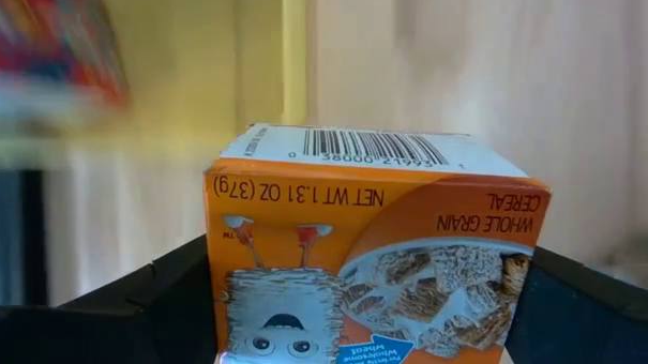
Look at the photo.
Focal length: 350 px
> From the wrist camera view, how far is the small orange cereal box located at [376, 246] from the fingertips? Report lengths in centimeters. Just the number.
3.8
